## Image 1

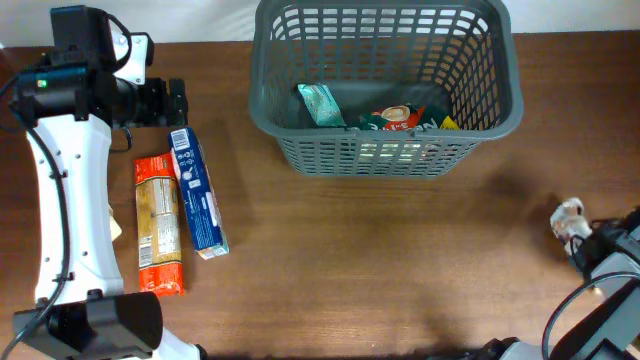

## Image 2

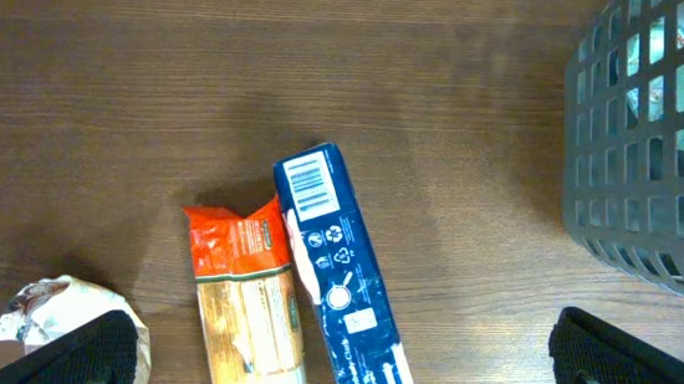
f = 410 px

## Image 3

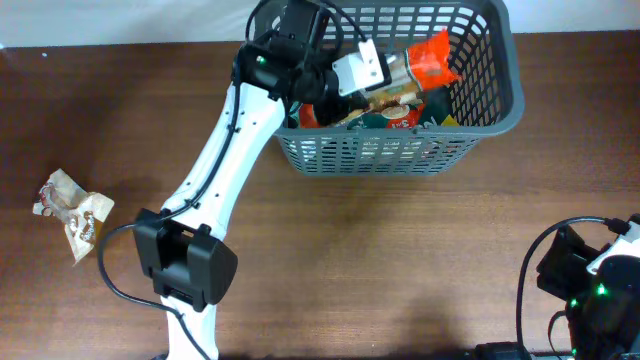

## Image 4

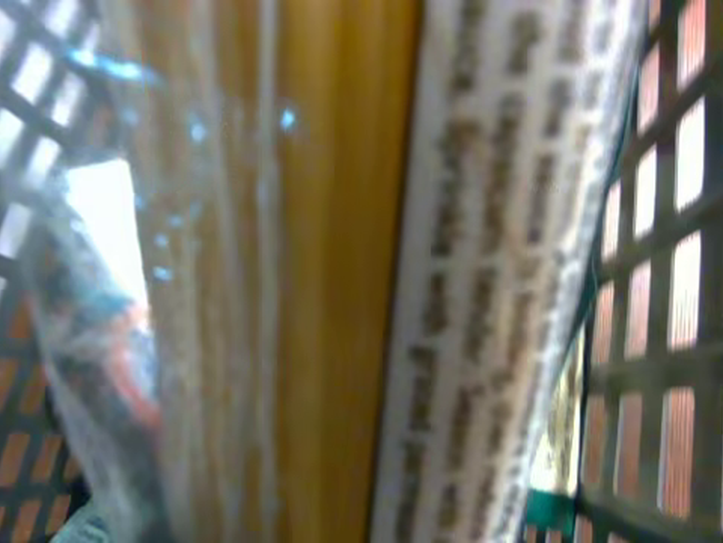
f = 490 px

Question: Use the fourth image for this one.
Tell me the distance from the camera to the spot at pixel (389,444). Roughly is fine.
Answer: 6 cm, roughly.

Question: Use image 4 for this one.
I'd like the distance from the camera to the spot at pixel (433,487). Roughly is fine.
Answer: 6 cm.

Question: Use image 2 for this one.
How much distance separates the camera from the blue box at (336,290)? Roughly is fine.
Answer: 30 cm from the camera.

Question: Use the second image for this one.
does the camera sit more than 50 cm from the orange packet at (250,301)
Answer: No

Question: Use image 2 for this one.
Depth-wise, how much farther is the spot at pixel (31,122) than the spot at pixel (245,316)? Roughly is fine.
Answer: Depth difference is 5 cm.

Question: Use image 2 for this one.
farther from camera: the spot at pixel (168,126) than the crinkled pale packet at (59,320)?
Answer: Yes

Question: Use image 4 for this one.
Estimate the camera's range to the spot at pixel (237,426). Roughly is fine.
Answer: 6 cm or so.

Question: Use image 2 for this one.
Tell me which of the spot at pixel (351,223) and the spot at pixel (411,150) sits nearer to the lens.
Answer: It's the spot at pixel (351,223).

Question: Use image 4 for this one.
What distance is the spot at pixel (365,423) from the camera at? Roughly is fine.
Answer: Maybe 6 cm.

